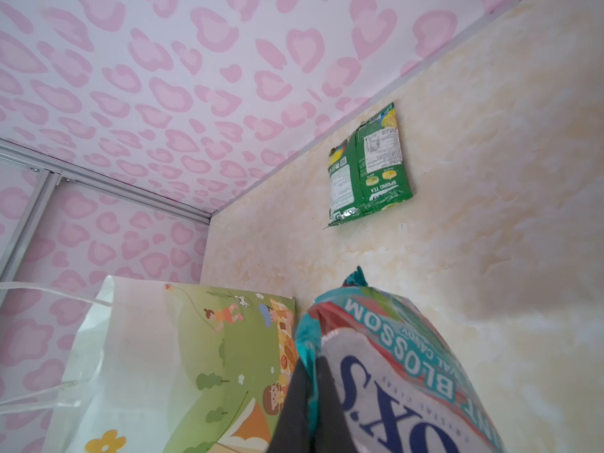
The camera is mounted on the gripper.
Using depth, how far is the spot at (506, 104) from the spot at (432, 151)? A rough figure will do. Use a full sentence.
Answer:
From the spot at (506, 104) to the spot at (432, 151) it is 81 mm.
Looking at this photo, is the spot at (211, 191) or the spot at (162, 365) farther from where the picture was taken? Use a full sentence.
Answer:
In terms of distance to the camera, between the spot at (211, 191) and the spot at (162, 365) the larger belongs to the spot at (211, 191).
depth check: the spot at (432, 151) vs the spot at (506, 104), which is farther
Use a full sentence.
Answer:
In this photo, of the spot at (432, 151) and the spot at (506, 104), the more distant one is the spot at (432, 151).
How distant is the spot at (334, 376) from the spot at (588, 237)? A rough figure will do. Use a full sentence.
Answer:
Measured point to point, the spot at (588, 237) and the spot at (334, 376) are 248 mm apart.
